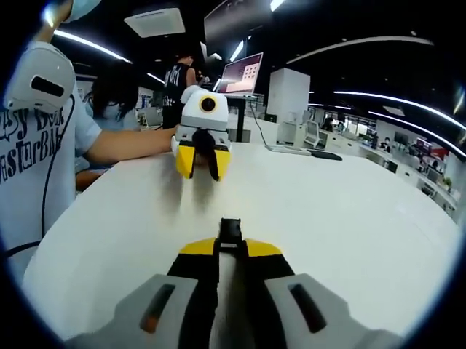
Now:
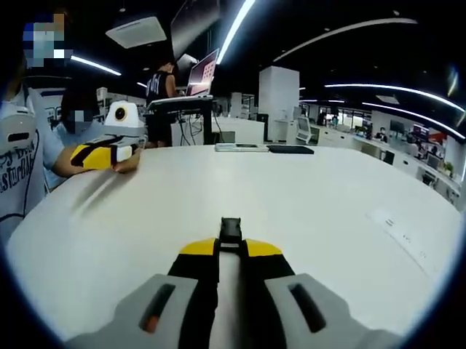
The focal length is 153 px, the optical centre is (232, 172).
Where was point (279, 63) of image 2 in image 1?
[292, 66]
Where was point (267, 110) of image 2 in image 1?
[276, 111]
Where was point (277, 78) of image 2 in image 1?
[288, 81]
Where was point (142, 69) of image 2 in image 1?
[154, 60]
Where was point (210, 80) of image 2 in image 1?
[253, 81]
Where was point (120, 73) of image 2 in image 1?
[132, 62]
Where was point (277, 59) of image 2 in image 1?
[290, 61]
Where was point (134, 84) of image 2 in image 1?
[144, 75]
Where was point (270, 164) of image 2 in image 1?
[320, 165]
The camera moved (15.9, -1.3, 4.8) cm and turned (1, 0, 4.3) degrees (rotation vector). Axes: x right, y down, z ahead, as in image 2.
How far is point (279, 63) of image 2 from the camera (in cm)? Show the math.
In image 1: (292, 66)
Lens distortion: too large to triangulate
Estimated depth ≈ 360.2 cm
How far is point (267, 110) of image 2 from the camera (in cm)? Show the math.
In image 1: (276, 111)
Lens distortion: too large to triangulate
Estimated depth ≈ 417.9 cm
